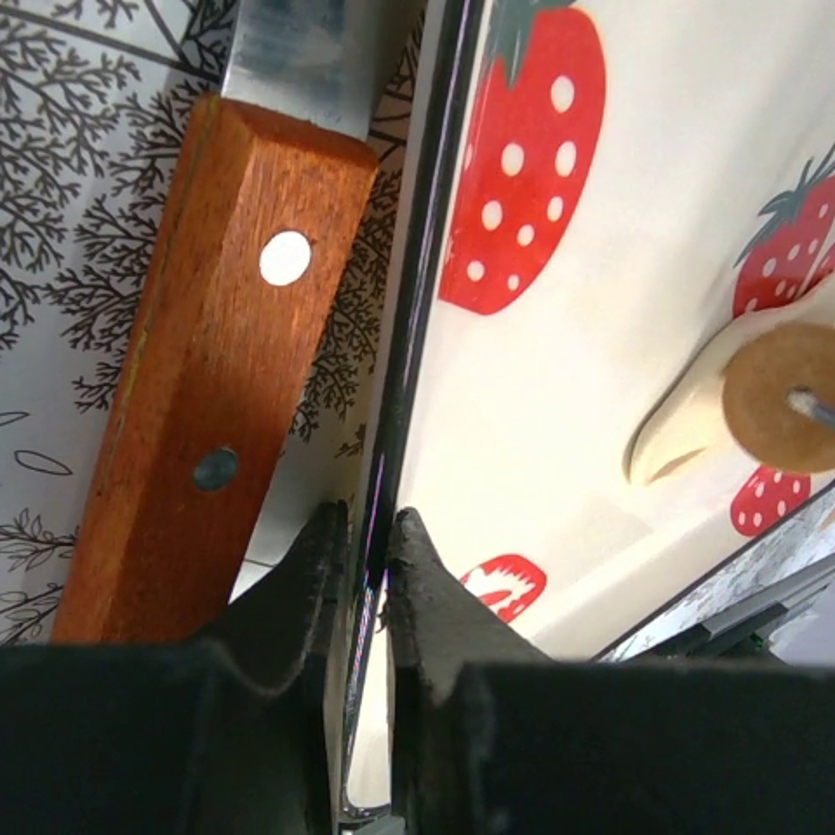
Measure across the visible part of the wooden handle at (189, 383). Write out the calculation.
Physical size ≈ 2.3 cm
Edge pixels: (124, 364), (291, 414)
Apparent size = √((291 − 124)² + (414 − 364)²) = 174 px
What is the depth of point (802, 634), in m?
0.78
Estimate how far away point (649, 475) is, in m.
0.24
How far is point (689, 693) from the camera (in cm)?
3.3
